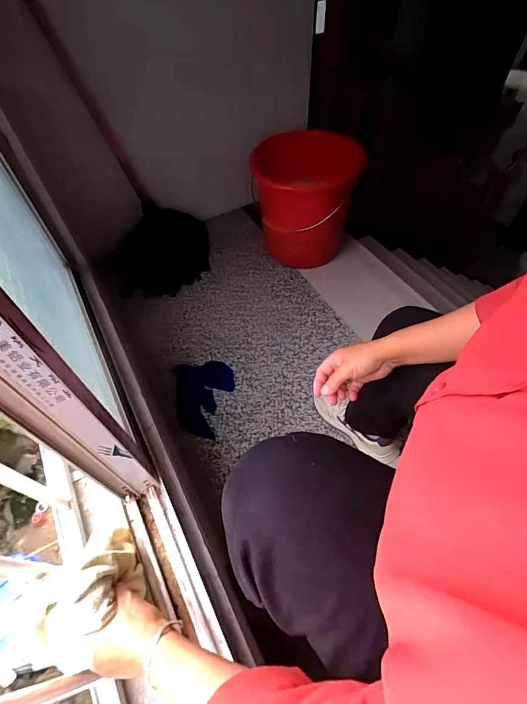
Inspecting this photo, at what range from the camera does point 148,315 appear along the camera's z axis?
1.234 metres

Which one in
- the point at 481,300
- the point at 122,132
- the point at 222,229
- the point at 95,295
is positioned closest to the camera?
the point at 481,300

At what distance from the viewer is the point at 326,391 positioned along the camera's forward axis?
0.550 metres

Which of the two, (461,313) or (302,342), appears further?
(302,342)

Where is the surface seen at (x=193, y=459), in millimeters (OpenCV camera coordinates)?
(-183, 282, 951)

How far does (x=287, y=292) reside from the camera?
1.299 metres

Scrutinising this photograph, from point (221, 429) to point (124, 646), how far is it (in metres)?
0.625

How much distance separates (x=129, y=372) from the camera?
28.53 inches

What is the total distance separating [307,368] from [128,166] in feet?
3.080

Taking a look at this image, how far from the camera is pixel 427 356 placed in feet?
1.632

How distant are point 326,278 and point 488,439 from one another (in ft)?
3.872

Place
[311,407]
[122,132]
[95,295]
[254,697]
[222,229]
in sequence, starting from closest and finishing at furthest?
[254,697] < [95,295] < [311,407] < [122,132] < [222,229]

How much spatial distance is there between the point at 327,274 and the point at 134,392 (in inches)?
34.84

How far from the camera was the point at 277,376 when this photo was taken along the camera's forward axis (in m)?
1.094

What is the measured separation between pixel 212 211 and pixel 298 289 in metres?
0.741

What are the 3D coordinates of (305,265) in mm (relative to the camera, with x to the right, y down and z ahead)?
(158, -325, 1377)

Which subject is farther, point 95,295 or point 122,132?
point 122,132

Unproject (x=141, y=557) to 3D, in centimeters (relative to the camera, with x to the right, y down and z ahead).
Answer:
(-17.5, 29.4, 52.1)

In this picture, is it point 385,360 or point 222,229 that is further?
point 222,229

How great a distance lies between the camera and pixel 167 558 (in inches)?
20.54

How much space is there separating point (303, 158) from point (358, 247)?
1.178ft

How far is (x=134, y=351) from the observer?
1.115 meters

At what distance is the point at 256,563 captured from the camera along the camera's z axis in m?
0.304
